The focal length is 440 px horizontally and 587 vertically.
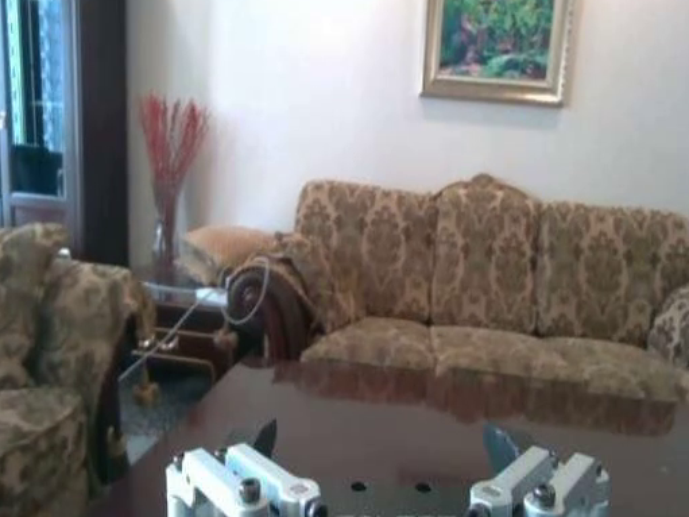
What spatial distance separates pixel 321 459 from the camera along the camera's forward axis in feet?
2.71

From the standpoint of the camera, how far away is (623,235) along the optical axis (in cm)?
214.4

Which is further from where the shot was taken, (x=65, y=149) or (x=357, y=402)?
(x=65, y=149)

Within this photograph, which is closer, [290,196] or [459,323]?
[459,323]

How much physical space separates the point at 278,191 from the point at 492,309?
1.35 meters

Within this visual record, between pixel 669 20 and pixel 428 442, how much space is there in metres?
2.48

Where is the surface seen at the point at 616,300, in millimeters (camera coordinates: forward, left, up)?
(2106, -1344, -154)

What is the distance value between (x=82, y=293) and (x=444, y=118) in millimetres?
1956

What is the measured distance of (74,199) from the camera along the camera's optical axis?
2.42 metres

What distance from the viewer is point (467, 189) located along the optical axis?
7.682ft

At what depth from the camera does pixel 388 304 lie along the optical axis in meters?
2.26

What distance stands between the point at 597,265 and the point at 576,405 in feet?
3.76

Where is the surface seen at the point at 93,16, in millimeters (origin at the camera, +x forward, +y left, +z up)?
(2479, 1369, 986)

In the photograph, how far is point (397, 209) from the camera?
231.7cm

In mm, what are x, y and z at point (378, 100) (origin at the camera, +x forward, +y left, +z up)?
(2593, -198, 689)

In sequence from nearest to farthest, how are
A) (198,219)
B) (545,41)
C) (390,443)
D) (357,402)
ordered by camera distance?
(390,443), (357,402), (545,41), (198,219)

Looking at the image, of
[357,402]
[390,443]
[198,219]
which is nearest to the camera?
[390,443]

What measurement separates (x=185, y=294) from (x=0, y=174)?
135.5 cm

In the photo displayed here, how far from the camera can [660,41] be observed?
2.37m

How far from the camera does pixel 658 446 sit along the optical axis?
989 millimetres

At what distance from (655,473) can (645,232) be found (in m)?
1.58

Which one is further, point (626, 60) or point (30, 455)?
point (626, 60)

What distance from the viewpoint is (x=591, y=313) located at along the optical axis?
2115 millimetres
